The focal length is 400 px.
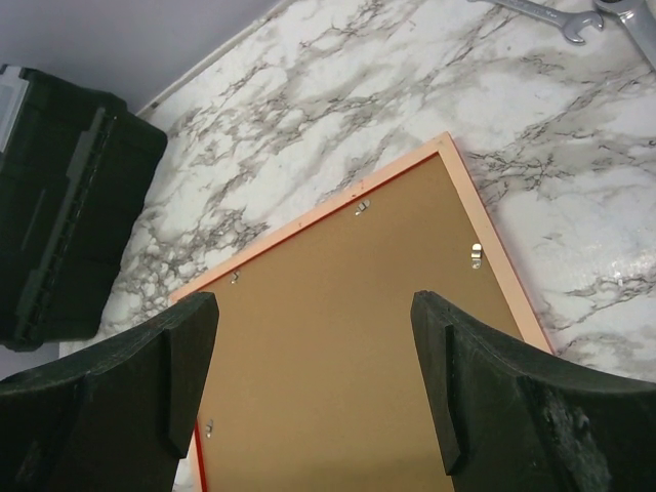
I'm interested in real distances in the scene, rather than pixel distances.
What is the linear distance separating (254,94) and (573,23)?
0.406 metres

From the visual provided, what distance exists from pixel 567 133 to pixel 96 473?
1.315 ft

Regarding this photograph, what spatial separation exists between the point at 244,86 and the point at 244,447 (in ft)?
1.642

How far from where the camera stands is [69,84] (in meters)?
0.565

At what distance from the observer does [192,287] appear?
576 millimetres

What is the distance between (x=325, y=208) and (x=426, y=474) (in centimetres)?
28.8

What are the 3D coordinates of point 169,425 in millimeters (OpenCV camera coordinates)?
(-42, 46, 103)

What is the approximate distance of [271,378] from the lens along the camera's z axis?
467mm

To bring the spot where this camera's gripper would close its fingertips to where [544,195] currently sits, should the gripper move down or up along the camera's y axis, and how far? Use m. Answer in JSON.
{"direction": "up", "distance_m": 0.066}

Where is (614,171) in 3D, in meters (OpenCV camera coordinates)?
(0.233, -0.063, 0.326)

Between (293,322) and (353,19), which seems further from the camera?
(353,19)

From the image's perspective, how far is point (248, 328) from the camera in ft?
1.647

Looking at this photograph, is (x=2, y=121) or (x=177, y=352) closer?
(x=177, y=352)

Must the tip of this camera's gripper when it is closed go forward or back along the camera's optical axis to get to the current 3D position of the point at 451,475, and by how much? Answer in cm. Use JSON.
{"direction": "back", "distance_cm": 4.6}

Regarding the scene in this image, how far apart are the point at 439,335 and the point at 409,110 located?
37.9cm

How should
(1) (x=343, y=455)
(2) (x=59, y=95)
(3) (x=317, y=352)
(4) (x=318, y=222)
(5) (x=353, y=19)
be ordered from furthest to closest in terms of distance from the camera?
(2) (x=59, y=95), (5) (x=353, y=19), (4) (x=318, y=222), (3) (x=317, y=352), (1) (x=343, y=455)

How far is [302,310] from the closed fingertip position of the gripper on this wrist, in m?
0.322

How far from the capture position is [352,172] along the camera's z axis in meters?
0.470

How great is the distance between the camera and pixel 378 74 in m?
0.476

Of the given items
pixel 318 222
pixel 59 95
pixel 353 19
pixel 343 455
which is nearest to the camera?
pixel 343 455

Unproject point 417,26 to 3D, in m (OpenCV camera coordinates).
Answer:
(0.100, -0.255, 0.459)

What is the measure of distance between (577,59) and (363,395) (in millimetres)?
371

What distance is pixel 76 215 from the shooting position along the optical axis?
599 mm

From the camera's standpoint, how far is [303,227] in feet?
1.585

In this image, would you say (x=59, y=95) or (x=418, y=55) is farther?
(x=59, y=95)

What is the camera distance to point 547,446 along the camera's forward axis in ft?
0.198

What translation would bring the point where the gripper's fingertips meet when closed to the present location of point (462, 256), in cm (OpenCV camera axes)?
(12.9, -1.2, 22.7)
